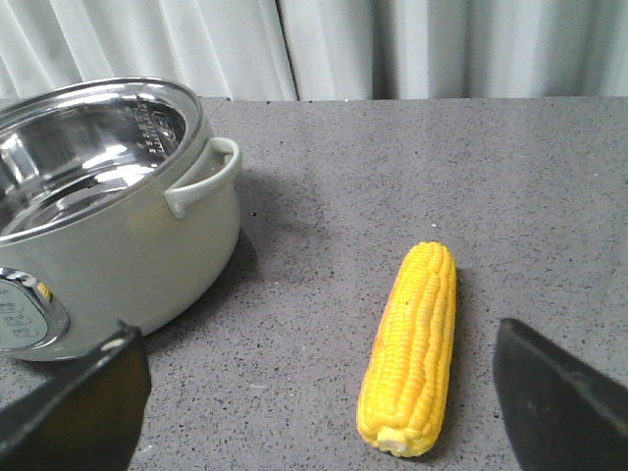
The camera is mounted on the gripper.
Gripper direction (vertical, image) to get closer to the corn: down.
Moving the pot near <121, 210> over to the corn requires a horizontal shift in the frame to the right.
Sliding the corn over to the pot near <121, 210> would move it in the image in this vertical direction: up.
